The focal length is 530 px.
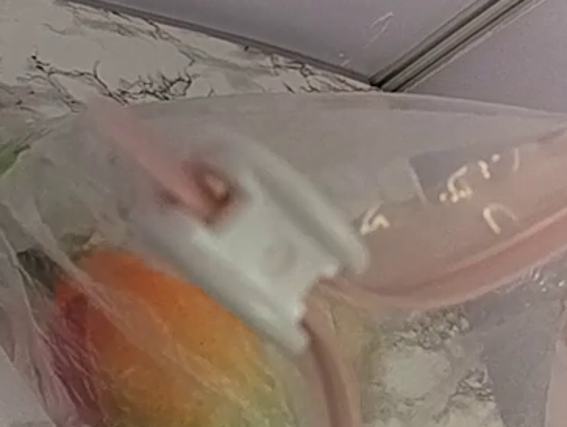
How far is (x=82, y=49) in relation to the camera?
1.313 feet

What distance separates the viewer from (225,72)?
50.2 centimetres

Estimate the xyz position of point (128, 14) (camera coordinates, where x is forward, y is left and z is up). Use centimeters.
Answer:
(45.3, 14.4, 18.4)

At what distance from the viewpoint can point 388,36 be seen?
640 millimetres

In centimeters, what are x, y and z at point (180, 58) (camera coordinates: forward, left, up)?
(47.1, 9.6, 14.3)

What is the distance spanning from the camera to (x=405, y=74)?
70.1 cm

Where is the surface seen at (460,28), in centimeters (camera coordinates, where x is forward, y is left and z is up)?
(63.2, -22.5, 24.2)

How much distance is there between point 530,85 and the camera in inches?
22.83

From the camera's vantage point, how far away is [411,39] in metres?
0.66

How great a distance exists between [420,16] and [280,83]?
0.699ft

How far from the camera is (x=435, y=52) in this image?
662 millimetres

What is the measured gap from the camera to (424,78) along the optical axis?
2.295ft

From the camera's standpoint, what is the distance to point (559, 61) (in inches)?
21.73
